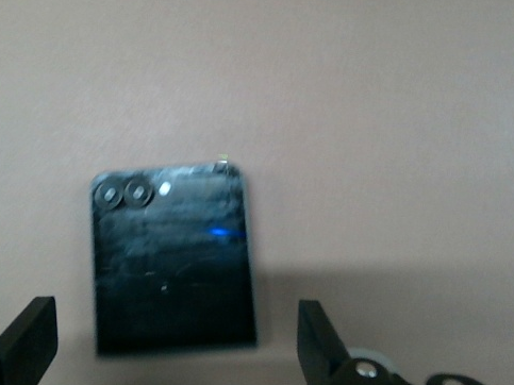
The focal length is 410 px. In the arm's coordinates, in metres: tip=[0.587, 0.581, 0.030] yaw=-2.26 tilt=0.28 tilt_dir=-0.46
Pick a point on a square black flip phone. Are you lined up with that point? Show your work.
Square black flip phone: pixel (173, 281)
Going straight down, the gripper lands at: (187, 299)
Offset right in the image ≈ -0.006 m
Offset up in the image ≈ 0.008 m
Image right, in the arm's axes = (cos(yaw), sin(yaw)) = (cos(-2.26), sin(-2.26)) = (-0.636, -0.772)
Image up, in the arm's axes = (-sin(yaw), cos(yaw)) = (0.772, -0.636)
Move = offset right * image right + offset up * image up = -0.006 * (-0.636, -0.772) + 0.008 * (0.772, -0.636) = (0.010, 0.000) m
New position = tip + move = (0.587, 0.581) + (0.010, 0.000) = (0.597, 0.581) m
Distance to move = sqrt(0.010^2 + 0.000^2) = 0.010 m
Lined up (within 0.02 m)? 0.010 < 0.02, so yes
